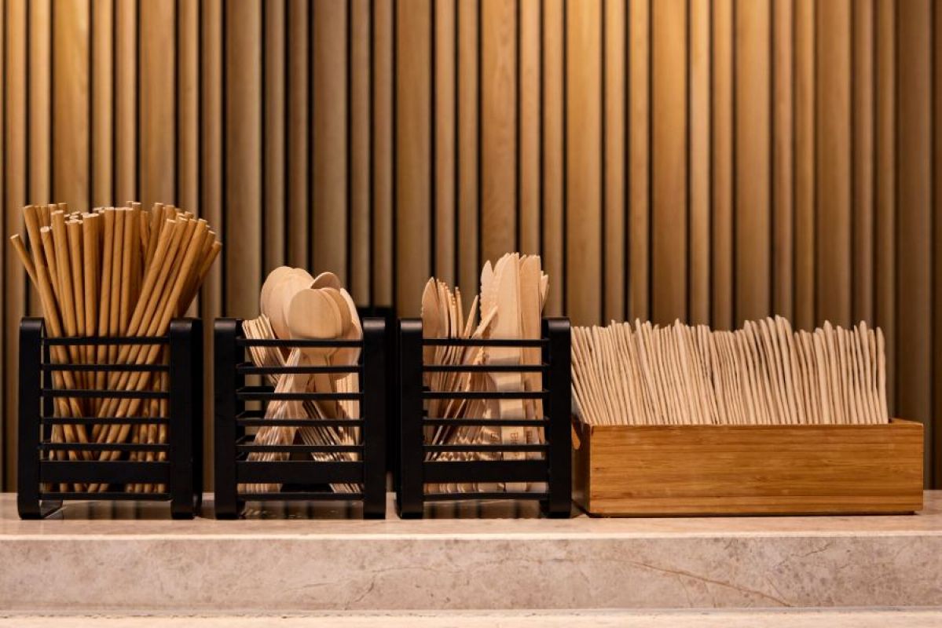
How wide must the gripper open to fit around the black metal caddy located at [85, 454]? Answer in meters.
0.127 meters
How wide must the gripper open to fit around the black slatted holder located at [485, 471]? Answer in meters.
0.118 meters
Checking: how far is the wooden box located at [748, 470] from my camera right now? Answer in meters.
1.057 meters
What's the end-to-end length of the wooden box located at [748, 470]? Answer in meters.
0.241 meters
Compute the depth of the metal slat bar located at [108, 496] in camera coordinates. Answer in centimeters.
104.6 centimeters
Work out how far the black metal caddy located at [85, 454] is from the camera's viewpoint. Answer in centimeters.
105.9 centimeters
